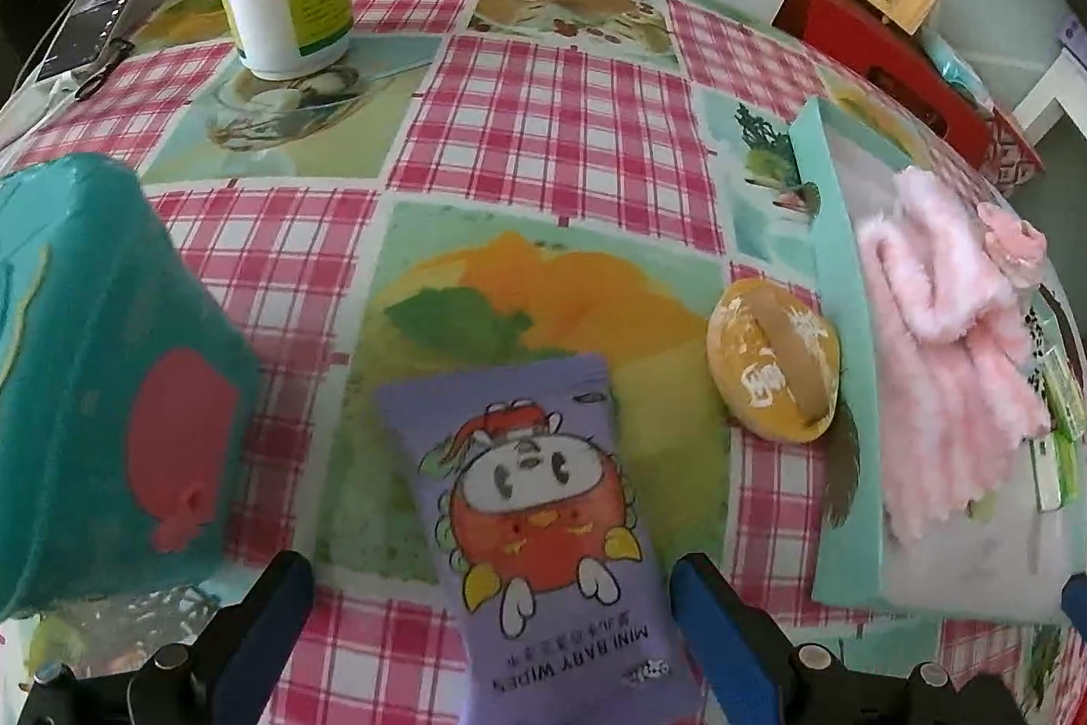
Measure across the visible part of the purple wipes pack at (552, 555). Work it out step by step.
True size ≈ 4.9 cm
Edges: (439, 581), (646, 535)
Size in the image = √((646 − 439)² + (581 − 535)²) = 212 px
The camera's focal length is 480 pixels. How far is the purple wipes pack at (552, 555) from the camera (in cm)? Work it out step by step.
Depth = focal length × true size ÷ size in the image = 480 × 4.9 ÷ 212 = 11.1 cm
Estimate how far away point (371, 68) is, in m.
0.170
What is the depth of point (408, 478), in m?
0.117
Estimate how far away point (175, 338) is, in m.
0.078
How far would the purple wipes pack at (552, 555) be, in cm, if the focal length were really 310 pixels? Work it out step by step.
Depth = focal length × true size ÷ size in the image = 310 × 4.9 ÷ 212 = 7.2 cm
